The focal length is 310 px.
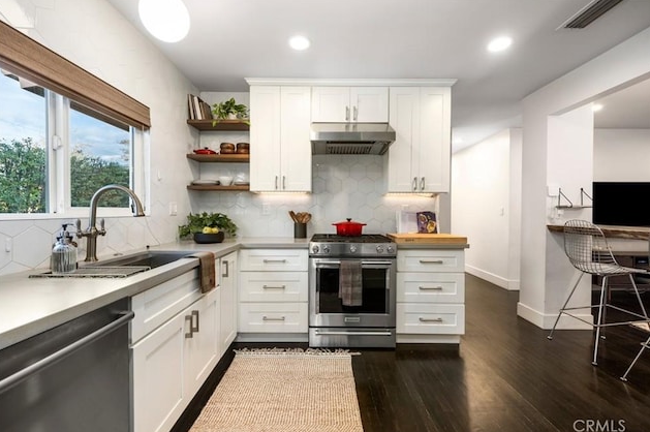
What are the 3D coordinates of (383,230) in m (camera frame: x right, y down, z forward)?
(0.64, 0.16, 3.36)

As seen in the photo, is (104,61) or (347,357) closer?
(104,61)

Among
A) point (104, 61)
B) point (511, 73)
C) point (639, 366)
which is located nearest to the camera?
point (104, 61)

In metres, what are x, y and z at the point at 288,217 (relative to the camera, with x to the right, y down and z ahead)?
(-0.39, 0.02, 3.36)

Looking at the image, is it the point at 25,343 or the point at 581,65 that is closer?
the point at 25,343

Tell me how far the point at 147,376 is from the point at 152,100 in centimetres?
199

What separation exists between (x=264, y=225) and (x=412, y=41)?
86.4 inches

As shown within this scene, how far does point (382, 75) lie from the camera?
2.95 meters

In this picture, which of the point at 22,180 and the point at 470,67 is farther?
the point at 470,67

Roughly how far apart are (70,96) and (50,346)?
4.49ft

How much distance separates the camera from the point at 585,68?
108 inches

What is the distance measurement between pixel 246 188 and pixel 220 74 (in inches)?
43.4

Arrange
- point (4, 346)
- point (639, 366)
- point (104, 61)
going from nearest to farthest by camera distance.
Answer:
point (4, 346) < point (104, 61) < point (639, 366)

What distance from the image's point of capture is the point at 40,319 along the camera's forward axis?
2.66ft

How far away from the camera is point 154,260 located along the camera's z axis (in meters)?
2.13

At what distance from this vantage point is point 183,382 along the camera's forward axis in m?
1.66

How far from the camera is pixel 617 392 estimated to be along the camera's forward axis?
203 centimetres

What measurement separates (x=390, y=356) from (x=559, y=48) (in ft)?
9.24

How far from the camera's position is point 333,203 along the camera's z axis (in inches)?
133

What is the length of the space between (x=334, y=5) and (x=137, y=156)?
5.75 feet

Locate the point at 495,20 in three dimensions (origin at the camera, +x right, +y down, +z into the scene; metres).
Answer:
(1.15, -1.32, 2.09)

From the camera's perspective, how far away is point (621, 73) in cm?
242

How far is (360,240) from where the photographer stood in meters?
2.77
